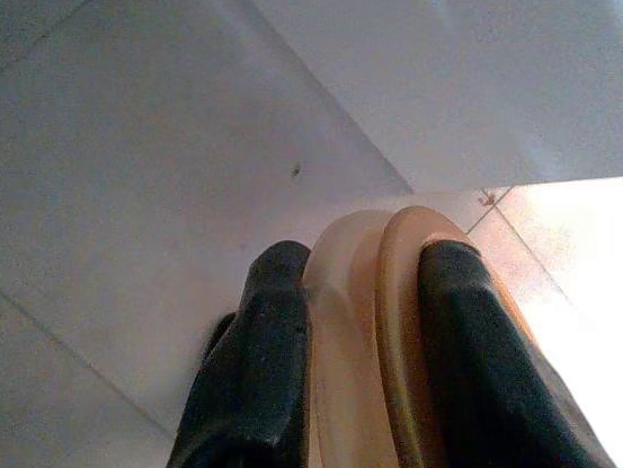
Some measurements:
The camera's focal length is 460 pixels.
Prompt: How far away from the viewer does pixel (x=160, y=285) sit? [metres] Tell me briefly.
Response: That's 0.657 metres.

Prompt: What's the distance to pixel (x=521, y=206) from the camera position? [metres] Tell me briefly.
Response: Looks like 0.789 metres.

Prompt: Does pixel (x=448, y=340) or pixel (x=496, y=217) sit farther from the camera? Tell me briefly.
Response: Pixel (x=496, y=217) is the more distant one.

Prompt: how far pixel (x=88, y=272) from pixel (x=194, y=65)
[metres] Tell me briefly.
Response: Around 0.328 metres, point to point.

